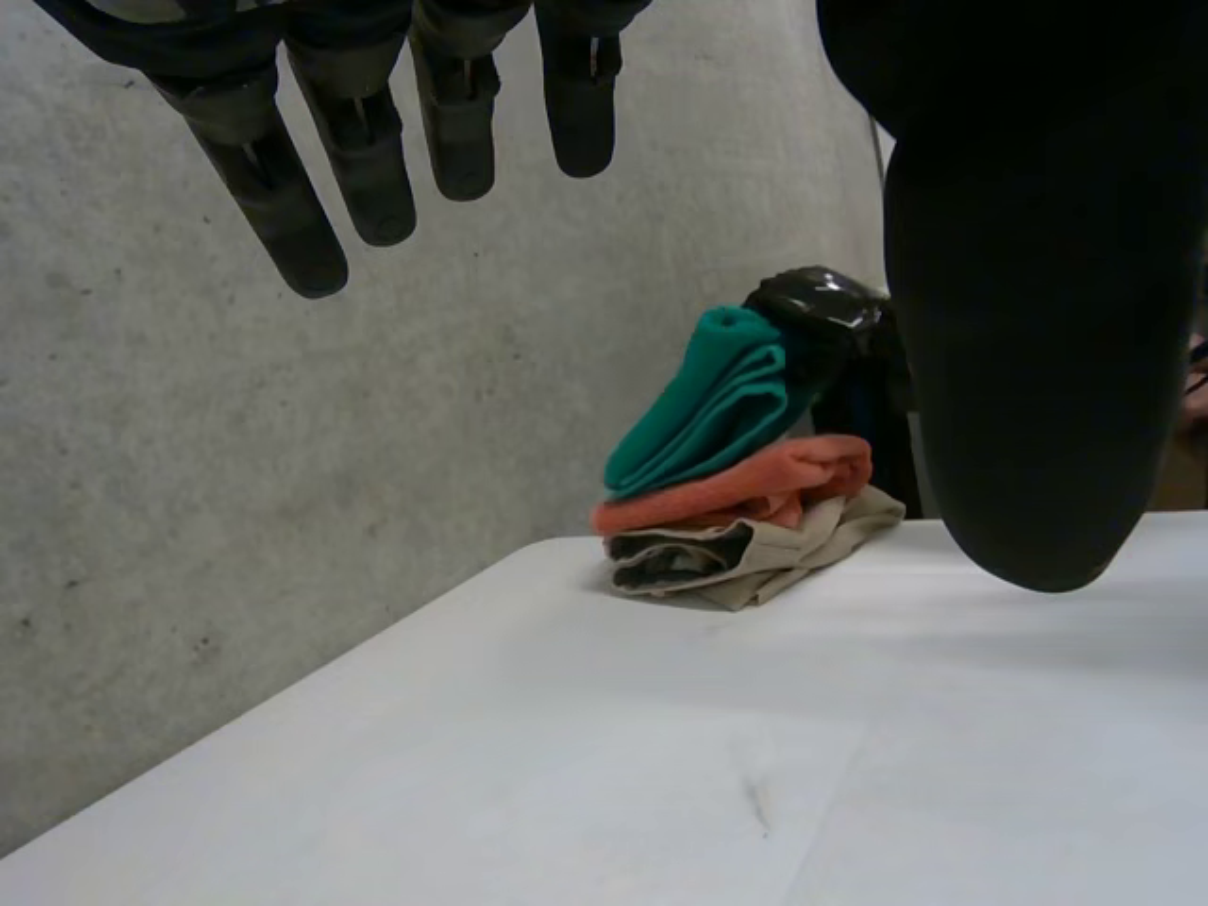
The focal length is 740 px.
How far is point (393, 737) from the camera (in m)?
0.554
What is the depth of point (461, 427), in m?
0.924
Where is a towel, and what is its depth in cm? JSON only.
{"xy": [727, 404], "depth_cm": 60.2}
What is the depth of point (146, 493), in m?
0.630
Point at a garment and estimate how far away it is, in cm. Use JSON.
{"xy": [740, 565], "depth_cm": 59.1}
